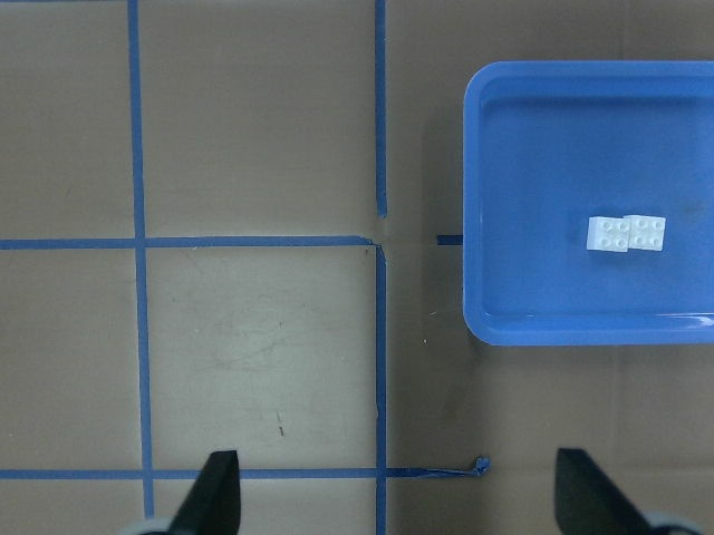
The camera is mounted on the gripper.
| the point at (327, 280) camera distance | 52 cm |
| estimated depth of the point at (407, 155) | 51 cm |
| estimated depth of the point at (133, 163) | 51 cm |
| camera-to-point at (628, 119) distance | 51 cm |
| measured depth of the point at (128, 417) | 52 cm |
